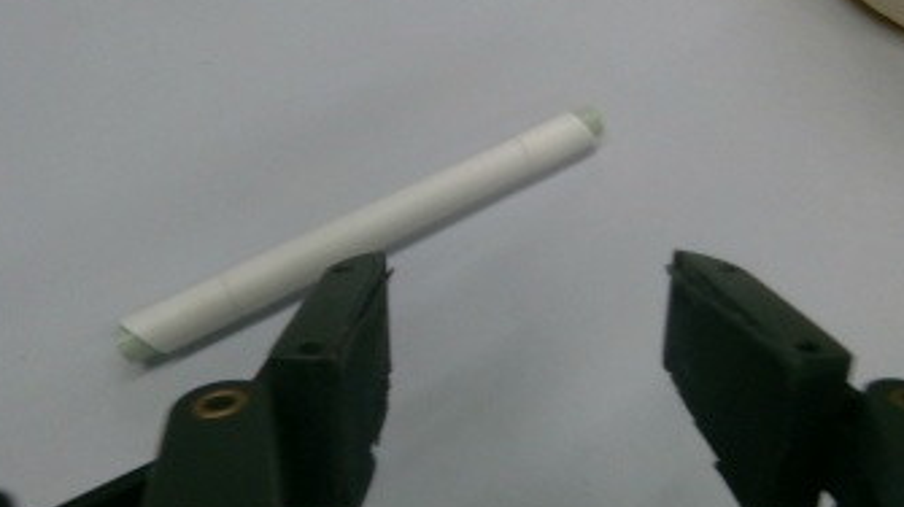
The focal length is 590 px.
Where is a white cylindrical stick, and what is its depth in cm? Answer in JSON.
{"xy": [360, 233], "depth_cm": 16.1}
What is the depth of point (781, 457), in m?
0.071
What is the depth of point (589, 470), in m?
0.145
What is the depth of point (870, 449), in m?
0.063
